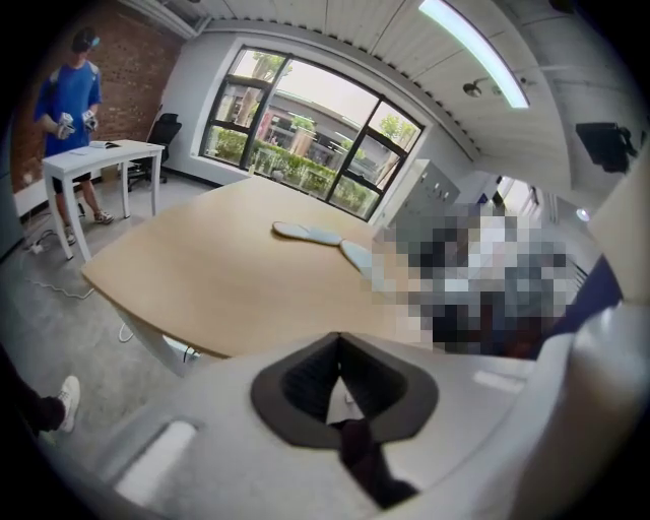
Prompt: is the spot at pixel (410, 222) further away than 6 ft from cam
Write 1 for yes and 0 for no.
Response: 1

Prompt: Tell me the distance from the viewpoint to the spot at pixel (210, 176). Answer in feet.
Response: 6.3 ft.

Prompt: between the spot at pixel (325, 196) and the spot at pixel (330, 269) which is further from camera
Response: The spot at pixel (325, 196).

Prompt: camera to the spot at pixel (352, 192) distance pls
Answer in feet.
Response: 8.7 ft.

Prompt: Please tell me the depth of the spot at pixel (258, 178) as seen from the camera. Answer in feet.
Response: 2.7 ft.

